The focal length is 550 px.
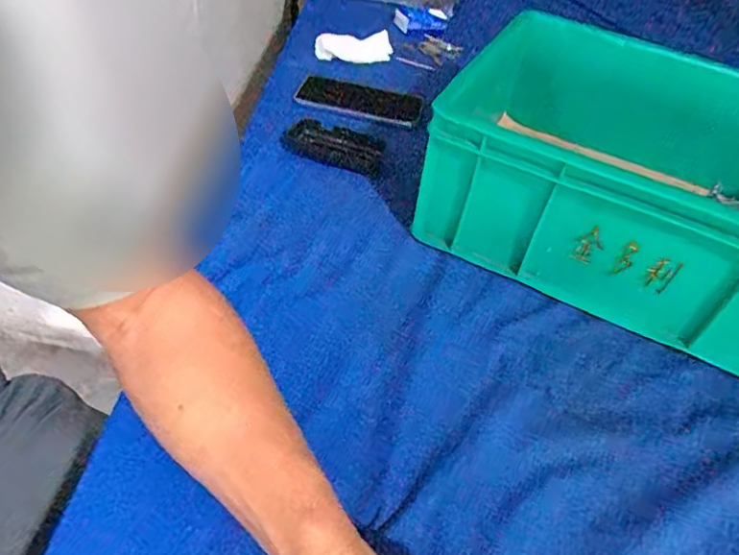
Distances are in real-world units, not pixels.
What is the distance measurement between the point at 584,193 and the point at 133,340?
352mm

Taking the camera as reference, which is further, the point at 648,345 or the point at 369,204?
the point at 369,204

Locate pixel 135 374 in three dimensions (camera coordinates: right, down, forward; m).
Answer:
(-0.153, 0.063, 0.362)

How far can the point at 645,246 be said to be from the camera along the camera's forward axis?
447 mm

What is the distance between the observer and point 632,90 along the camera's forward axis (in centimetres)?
74.4

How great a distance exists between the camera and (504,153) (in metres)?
0.455

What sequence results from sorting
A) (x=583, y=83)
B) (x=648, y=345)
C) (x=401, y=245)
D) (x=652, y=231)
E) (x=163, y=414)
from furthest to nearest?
(x=583, y=83), (x=401, y=245), (x=648, y=345), (x=652, y=231), (x=163, y=414)

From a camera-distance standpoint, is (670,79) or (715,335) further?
(670,79)

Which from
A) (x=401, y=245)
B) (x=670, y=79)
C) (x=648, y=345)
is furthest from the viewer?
(x=670, y=79)

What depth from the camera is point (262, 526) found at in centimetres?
31.2

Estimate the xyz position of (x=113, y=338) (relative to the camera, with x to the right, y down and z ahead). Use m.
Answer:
(-0.170, 0.041, 0.369)

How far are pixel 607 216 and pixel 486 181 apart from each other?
105 millimetres

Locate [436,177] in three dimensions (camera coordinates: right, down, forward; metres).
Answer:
(0.062, -0.093, 0.512)

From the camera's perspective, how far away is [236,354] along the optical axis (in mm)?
353

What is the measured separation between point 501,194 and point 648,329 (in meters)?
0.178

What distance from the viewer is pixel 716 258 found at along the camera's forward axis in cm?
42.6

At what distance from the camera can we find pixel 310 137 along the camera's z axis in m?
0.671

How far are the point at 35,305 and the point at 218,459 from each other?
1099mm

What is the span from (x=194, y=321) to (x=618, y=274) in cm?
35.1

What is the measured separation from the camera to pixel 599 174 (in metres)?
0.419

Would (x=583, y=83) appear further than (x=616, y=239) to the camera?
Yes

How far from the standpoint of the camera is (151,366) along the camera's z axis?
14.03 inches

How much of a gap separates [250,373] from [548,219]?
285 mm
